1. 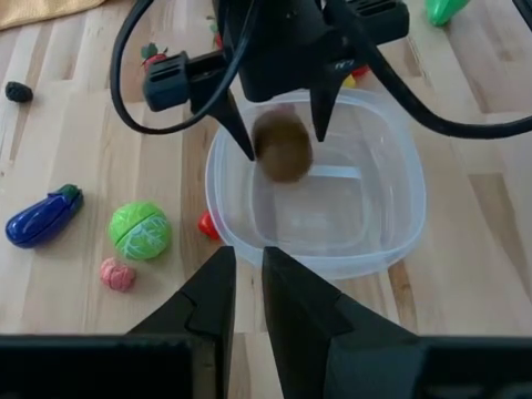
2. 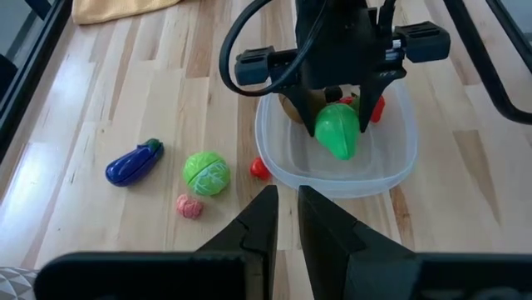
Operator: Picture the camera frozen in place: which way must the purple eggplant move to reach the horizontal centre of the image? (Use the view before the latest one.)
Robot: right
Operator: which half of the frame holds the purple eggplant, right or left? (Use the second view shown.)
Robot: left
